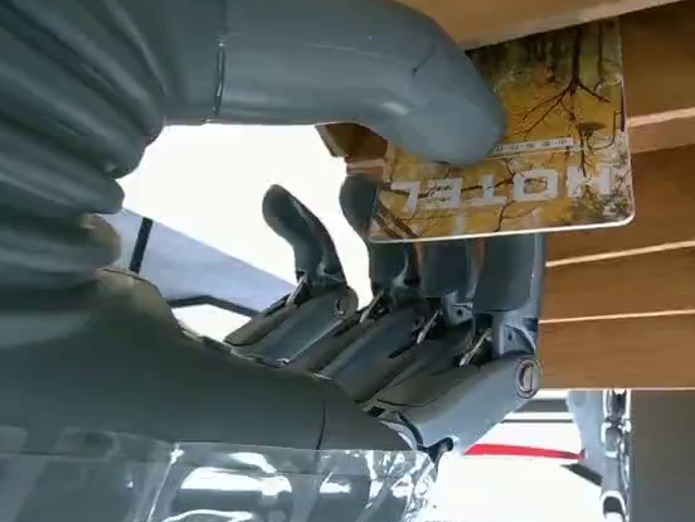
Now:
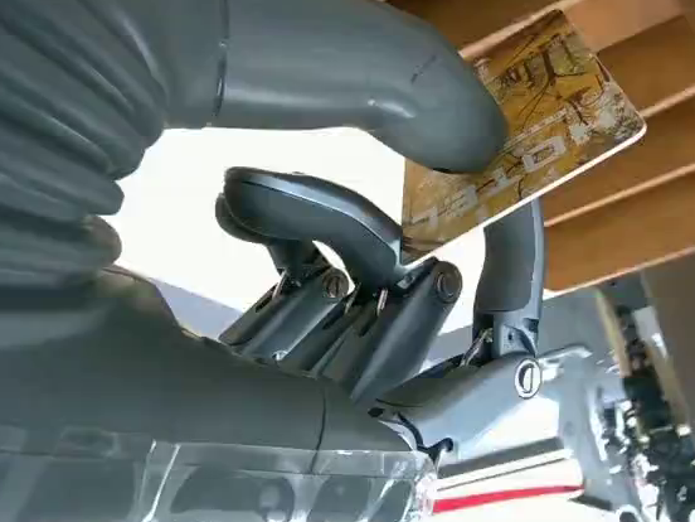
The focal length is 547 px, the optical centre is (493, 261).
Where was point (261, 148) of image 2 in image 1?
[268, 135]
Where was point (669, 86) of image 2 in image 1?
[668, 230]
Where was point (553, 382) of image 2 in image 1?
hidden
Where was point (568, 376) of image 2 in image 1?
hidden
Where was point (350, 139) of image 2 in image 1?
hidden
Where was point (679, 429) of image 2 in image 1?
hidden
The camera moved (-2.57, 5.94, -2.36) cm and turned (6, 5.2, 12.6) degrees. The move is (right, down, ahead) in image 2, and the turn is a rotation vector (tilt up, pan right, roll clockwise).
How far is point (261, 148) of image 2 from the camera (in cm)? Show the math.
Match in image 1: (268, 135)
Lens distortion: small
Without the rotation = (268, 135) rotated by (-6, -5.2, -12.6) degrees = (195, 248)
Shift in y = 248 - 148 = 100 px
Pixels from centre = 248 - 261 = -13 px
Depth = (focal length * move down - pixels from centre * move ahead) / shift = (547 * 5.94 - (-13) * (-2.36)) / 100 = (3249.18 - 30.68) / 100 = 3218.5 / 100 = 32.2 cm
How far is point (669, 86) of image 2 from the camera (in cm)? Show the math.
Match in image 1: (668, 230)
Lens distortion: small
Without the rotation = (668, 230) rotated by (-6, -5.2, -12.6) degrees = (610, 256)
Shift in y = 256 - 86 = 170 px
Pixels from centre = 256 - 261 = -5 px
Depth = (focal length * move down - pixels from centre * move ahead) / shift = (547 * 5.94 - (-5) * (-2.36)) / 170 = (3249.18 - 11.8) / 170 = 3237.38 / 170 = 19.0 cm
